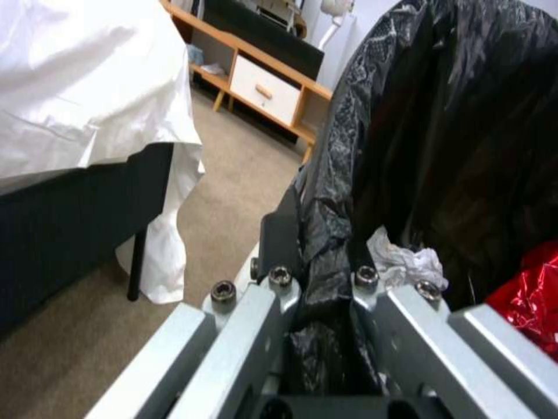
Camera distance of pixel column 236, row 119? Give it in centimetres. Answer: 208.8
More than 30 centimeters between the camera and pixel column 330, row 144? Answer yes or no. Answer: No
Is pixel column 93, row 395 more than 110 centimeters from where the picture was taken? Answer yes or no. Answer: No
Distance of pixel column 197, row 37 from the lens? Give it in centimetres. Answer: 208.0
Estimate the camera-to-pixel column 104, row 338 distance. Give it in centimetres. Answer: 62.9
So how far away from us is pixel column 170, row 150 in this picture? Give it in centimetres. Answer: 60.5
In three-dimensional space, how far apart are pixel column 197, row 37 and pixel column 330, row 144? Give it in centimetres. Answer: 225.1
